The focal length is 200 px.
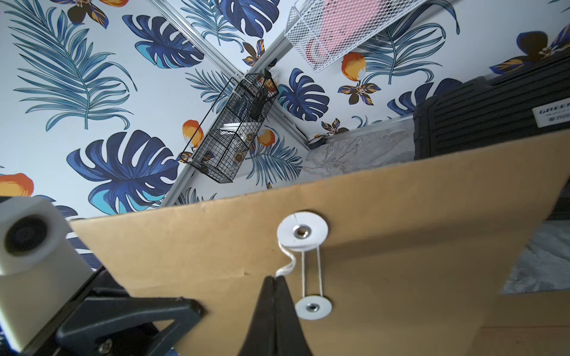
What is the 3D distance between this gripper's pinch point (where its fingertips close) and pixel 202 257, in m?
0.047

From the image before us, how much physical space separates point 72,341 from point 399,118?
0.769 metres

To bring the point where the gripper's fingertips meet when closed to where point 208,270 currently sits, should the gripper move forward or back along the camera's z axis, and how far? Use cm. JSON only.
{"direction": "forward", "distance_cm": 2.3}

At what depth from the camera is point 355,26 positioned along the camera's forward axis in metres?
0.353

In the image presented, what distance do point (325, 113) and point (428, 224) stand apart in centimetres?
74.1

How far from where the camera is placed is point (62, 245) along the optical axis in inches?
5.52

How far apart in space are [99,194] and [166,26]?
0.544 m

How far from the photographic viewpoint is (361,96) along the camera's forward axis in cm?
64.4

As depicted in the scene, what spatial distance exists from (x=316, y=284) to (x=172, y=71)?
76.7 cm

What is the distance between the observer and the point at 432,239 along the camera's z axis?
3.84 inches

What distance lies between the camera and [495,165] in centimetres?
8.0

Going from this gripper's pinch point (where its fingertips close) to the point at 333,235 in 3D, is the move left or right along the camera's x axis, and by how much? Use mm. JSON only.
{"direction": "right", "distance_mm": 28}

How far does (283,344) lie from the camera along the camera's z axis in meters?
0.059

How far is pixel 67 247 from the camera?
0.145 m

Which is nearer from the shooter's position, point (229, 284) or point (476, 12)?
point (229, 284)

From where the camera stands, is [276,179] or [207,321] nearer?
[207,321]

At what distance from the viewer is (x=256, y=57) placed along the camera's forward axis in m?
0.681

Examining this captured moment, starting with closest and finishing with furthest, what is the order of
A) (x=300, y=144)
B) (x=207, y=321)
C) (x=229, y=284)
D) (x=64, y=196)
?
1. (x=229, y=284)
2. (x=207, y=321)
3. (x=64, y=196)
4. (x=300, y=144)

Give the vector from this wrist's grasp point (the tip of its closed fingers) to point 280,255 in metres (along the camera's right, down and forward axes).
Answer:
(0.002, -0.009, 0.014)

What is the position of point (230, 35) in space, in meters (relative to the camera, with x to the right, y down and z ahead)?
(-0.150, -0.421, 0.650)

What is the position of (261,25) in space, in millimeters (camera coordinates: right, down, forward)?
(-41, -398, 571)

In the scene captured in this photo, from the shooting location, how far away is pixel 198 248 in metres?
0.110

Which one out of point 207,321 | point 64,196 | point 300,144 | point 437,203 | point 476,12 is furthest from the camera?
point 300,144

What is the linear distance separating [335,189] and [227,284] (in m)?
0.088

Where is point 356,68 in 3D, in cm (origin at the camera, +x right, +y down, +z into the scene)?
(23.1, -28.5, 57.3)

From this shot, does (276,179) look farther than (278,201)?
Yes

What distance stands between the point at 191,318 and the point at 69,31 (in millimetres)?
782
